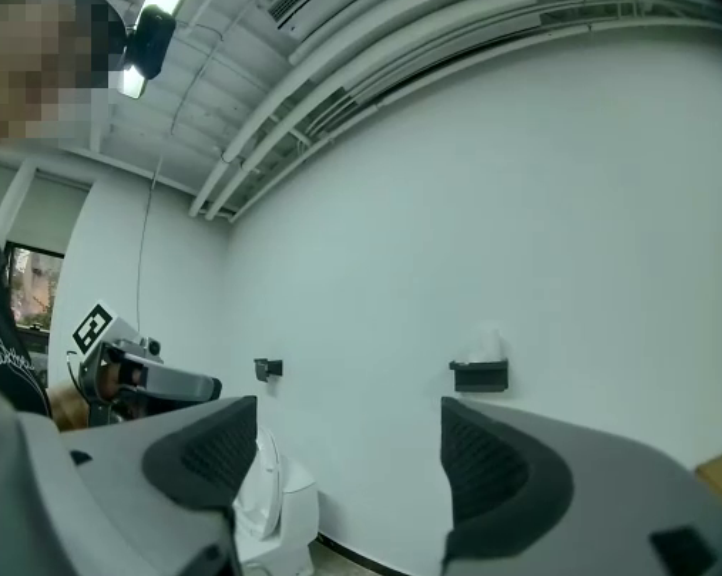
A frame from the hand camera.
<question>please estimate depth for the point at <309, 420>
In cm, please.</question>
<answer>97.0 cm</answer>
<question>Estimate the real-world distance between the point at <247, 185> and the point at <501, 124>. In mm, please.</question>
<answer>2216 mm</answer>
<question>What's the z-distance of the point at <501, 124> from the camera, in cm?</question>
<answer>71.4 cm</answer>
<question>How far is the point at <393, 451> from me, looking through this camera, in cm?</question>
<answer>70.0 cm</answer>
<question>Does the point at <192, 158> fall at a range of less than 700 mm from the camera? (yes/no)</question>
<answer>no</answer>
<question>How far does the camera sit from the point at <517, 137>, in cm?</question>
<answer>67.0 cm</answer>
